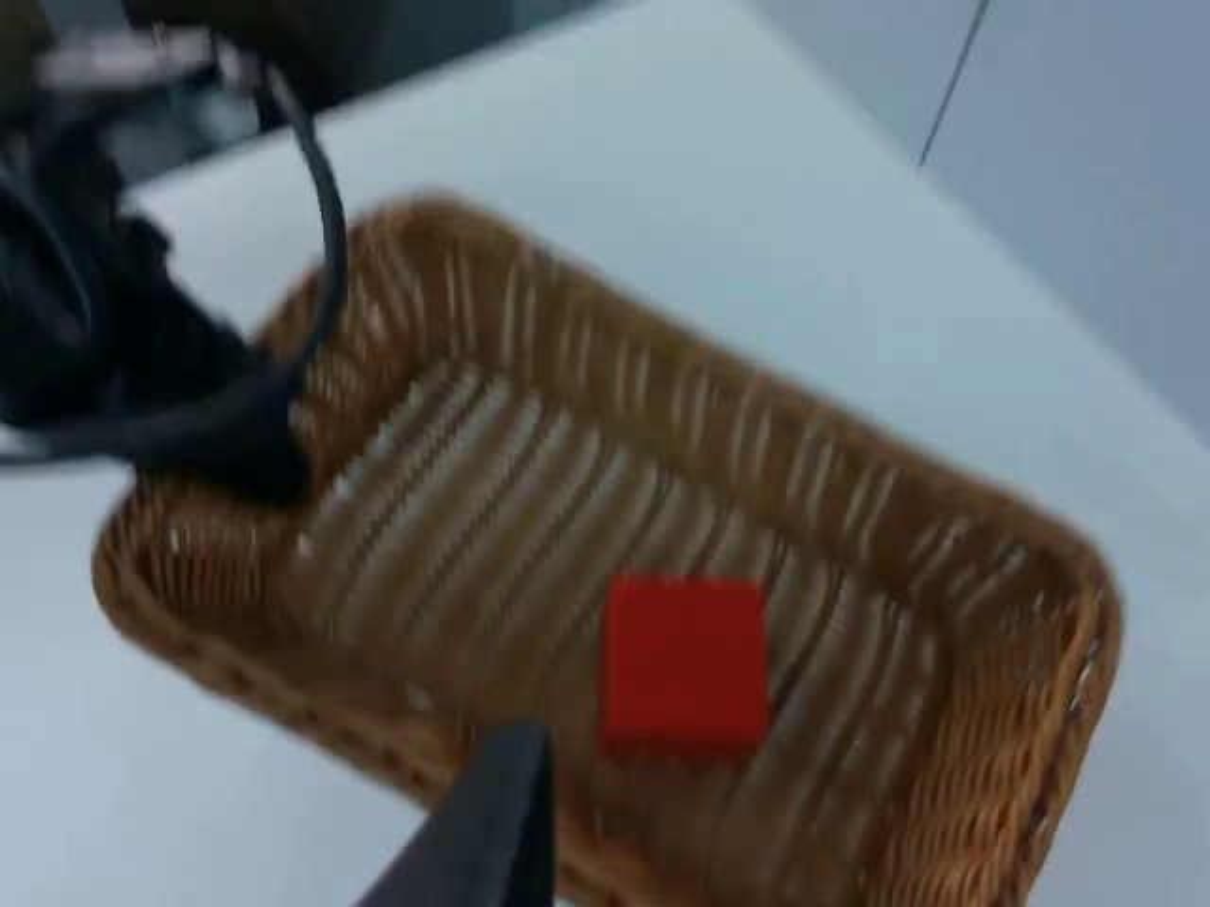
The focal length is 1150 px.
* **the red block_width:** 0.07 metres
* **depth of the red block:** 0.47 metres
